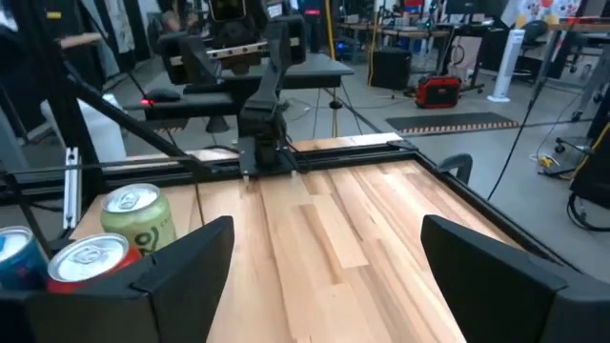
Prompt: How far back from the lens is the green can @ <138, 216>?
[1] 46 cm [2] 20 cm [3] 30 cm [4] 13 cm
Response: 3

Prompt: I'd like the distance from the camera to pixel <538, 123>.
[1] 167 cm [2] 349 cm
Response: 2

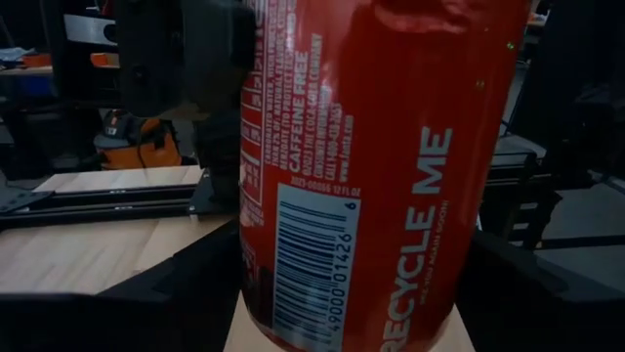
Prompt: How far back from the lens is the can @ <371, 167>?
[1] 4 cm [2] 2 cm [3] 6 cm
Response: 3

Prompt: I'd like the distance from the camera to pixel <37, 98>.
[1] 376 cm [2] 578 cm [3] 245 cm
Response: 3

